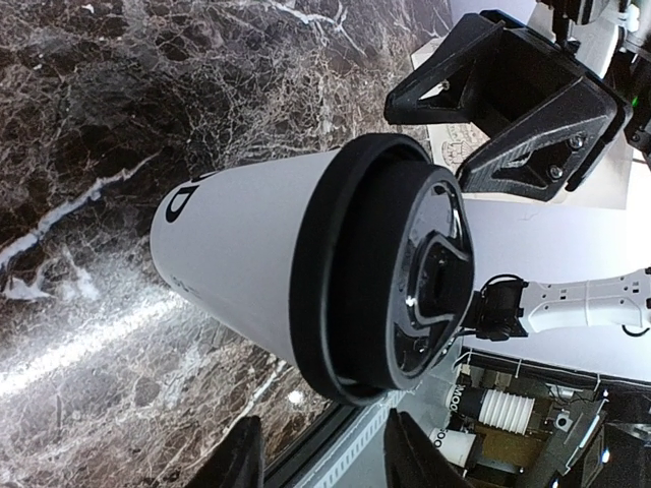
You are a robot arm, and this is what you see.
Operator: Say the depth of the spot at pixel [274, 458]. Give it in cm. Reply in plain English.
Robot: Somewhere near 24.8 cm.
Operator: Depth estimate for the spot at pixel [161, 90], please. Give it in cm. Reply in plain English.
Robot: It's roughly 14.4 cm from the lens.
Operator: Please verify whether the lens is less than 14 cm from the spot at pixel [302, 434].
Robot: nope
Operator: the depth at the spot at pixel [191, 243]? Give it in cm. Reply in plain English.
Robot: Close to 11.6 cm.
